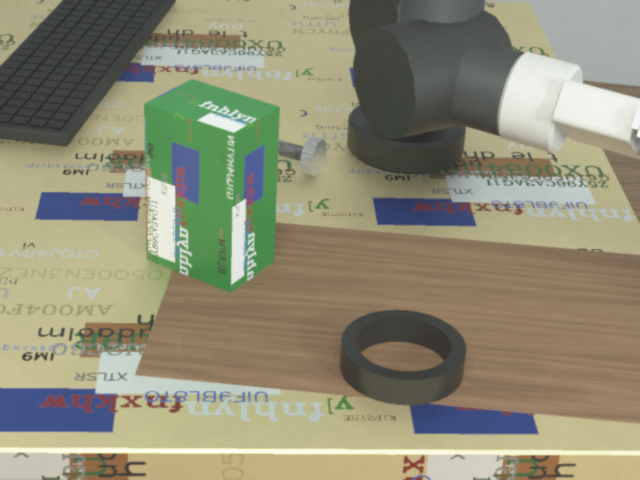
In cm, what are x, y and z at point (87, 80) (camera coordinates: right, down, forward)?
(-25.6, -17.5, 157.9)

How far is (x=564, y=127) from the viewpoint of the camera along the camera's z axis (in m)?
1.13

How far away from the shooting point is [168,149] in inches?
47.83

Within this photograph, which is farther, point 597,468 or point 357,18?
point 357,18

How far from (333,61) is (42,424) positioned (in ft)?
2.47

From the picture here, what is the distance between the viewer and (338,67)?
1687 mm

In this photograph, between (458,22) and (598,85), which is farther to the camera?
(598,85)

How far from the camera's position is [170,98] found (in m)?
1.22

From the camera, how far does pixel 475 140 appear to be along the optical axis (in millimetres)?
1533

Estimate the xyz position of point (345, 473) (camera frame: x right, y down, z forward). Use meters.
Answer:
(0.019, 0.174, 1.073)

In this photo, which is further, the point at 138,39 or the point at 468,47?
the point at 138,39

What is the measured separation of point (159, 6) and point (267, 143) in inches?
24.85

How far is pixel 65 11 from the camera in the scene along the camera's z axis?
5.755 feet

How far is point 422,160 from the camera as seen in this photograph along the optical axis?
56.96 inches

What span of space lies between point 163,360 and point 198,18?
750 millimetres

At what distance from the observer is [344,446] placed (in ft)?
3.50

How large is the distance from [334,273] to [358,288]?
0.03m
